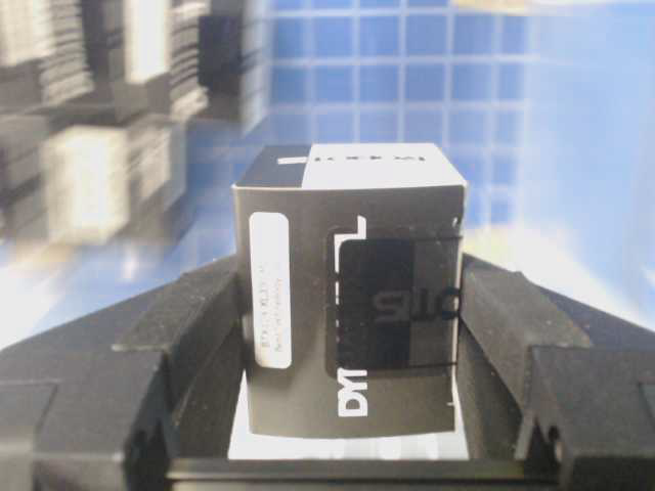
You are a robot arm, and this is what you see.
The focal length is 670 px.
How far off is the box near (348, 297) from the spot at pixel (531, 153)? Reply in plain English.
Between the spot at pixel (531, 153) and the box near (348, 297), the distance is 9.7 inches.
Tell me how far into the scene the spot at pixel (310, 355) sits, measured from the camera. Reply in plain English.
The depth of the spot at pixel (310, 355) is 5.3 inches.
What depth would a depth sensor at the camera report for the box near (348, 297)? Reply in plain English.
The box near (348, 297) is at a depth of 5.1 inches.
